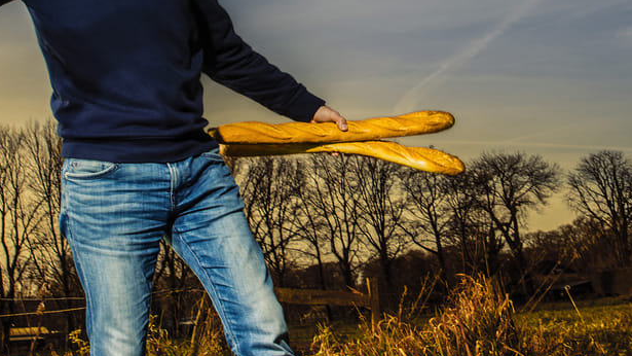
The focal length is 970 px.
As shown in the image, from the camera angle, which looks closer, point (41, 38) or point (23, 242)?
point (41, 38)

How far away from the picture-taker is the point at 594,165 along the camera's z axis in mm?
48642

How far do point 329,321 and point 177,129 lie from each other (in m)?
10.5

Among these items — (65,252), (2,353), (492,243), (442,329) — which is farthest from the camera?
(65,252)

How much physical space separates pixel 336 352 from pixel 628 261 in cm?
3567

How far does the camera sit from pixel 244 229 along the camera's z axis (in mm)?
2834

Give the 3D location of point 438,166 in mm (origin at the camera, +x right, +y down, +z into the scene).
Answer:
(389, -37, 3070)

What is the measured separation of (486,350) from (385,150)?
4999 millimetres

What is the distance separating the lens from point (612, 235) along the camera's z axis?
143 ft

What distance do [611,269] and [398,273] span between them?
12492 millimetres

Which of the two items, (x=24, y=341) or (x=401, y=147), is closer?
(x=401, y=147)

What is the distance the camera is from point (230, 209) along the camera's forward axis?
2.84 metres

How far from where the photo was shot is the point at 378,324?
806cm

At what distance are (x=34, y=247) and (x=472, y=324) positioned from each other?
26850 millimetres

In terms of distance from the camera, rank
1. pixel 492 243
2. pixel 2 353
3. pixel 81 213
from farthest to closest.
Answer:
pixel 2 353
pixel 492 243
pixel 81 213

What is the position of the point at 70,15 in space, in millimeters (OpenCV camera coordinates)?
(-679, -449, 2741)

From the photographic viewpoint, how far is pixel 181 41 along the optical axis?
2.83 metres

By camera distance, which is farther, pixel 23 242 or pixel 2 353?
pixel 23 242

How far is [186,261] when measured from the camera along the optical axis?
2.90m

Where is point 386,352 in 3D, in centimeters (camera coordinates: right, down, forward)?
(55, 134, 748)

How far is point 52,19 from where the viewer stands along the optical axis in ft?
9.03

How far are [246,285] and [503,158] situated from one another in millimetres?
37325

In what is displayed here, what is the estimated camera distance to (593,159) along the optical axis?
48830mm
